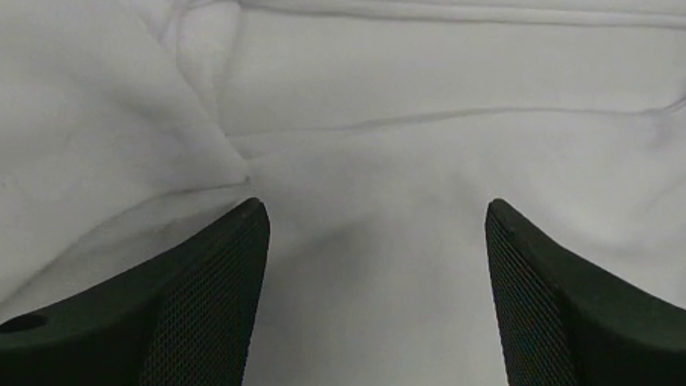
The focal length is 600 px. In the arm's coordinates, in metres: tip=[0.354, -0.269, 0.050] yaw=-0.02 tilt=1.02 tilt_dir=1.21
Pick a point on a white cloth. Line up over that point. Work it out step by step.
White cloth: pixel (375, 2)
Where the gripper would land: (331, 208)
Gap right in the image ≈ 0.013 m
Gap up in the image ≈ 0.061 m
Image right, in the arm's axes = (cos(yaw), sin(yaw)) = (cos(-0.02), sin(-0.02)) = (1.000, -0.020)
Image up, in the arm's axes = (-sin(yaw), cos(yaw)) = (0.020, 1.000)
Move = gap right × image right + gap up × image up = 0.013 × (1.000, -0.020) + 0.061 × (0.020, 1.000) = (0.014, 0.061) m
Goal = tip + move = (0.354, -0.269) + (0.014, 0.061) = (0.368, -0.208) m
Length of the move = √(0.014² + 0.061²) = 0.063 m
Lined up to begin with (within 0.02 m)? 0.063 ≥ 0.02, so no
